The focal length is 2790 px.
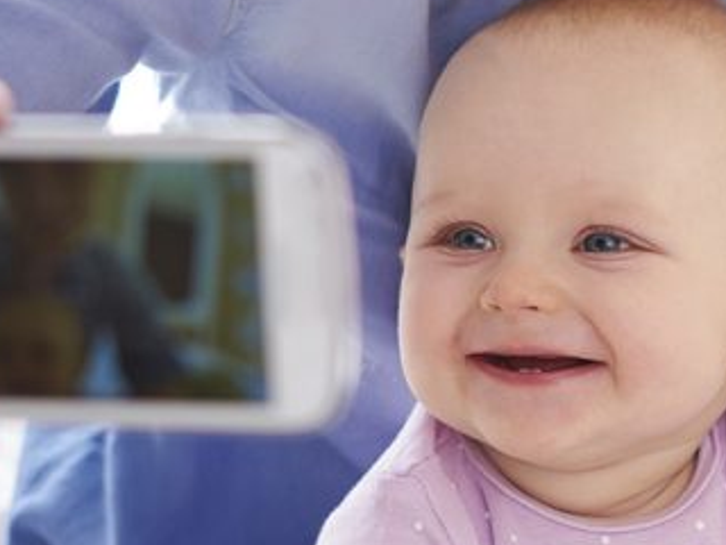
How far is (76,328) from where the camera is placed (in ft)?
2.26

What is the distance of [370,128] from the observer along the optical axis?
1.10 meters

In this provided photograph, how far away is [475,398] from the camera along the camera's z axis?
0.98 metres

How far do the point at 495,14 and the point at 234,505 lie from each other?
238 millimetres

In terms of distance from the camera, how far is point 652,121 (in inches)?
39.2

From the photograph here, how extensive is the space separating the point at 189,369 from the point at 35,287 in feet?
0.14

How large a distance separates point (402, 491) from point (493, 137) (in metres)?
0.13

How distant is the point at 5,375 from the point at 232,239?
0.07 metres

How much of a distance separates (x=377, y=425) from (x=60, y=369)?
48 centimetres

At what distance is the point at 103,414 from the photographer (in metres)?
0.69

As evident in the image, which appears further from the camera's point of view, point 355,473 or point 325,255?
point 355,473

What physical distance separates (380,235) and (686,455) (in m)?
0.17

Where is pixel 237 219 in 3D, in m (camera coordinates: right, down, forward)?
(-0.03, -0.01, 0.68)

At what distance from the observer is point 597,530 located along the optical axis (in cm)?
101

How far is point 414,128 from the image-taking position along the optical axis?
1100mm

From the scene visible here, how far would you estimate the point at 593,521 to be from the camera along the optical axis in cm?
102

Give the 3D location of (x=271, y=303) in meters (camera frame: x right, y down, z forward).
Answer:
(-0.02, 0.01, 0.69)

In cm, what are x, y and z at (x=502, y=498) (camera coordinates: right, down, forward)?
(5, 8, 102)

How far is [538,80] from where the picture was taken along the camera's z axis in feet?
3.30
